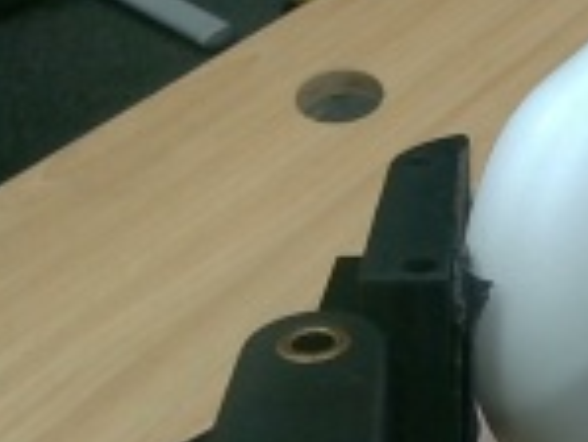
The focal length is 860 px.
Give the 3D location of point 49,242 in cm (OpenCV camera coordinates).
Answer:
(-11.2, 1.1, 45.1)

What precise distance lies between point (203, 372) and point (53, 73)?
1.437m

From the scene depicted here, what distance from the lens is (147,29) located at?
5.858 feet

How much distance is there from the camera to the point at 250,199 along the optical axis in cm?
45.1

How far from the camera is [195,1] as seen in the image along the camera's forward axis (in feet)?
5.960

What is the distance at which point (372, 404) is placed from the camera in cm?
7.0

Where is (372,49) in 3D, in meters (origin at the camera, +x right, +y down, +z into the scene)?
(0.049, -0.104, 0.528)

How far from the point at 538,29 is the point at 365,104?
0.124 metres

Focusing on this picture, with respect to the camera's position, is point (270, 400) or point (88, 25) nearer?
point (270, 400)

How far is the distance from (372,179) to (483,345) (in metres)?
0.358

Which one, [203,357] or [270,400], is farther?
[203,357]

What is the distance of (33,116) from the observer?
1643mm

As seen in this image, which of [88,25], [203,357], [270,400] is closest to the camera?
[270,400]

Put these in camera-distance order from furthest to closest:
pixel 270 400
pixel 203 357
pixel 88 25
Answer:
pixel 88 25 → pixel 203 357 → pixel 270 400

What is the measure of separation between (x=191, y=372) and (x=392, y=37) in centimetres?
25.6

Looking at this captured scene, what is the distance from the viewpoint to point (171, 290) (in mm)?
417

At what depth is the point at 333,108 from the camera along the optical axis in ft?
1.622

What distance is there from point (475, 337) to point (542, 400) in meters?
0.011

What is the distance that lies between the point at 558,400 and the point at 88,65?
171.1cm

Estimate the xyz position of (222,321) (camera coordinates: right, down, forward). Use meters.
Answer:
(-0.029, 0.045, 0.397)

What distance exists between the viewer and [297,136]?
18.93 inches

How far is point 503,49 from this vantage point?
508mm
